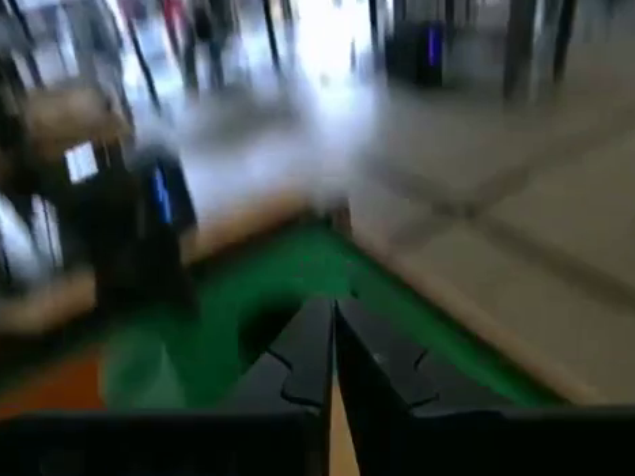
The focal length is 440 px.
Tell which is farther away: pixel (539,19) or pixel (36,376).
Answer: Pixel (539,19)
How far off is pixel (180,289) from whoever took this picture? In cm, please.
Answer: 59.3 cm
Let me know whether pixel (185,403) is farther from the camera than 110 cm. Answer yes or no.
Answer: No
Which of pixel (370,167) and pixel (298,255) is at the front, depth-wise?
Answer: Pixel (298,255)
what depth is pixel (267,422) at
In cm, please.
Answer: 3.5 cm
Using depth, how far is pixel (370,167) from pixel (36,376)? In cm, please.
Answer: 225.0 cm
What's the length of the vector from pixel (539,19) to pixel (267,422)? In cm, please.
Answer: 368.9 cm
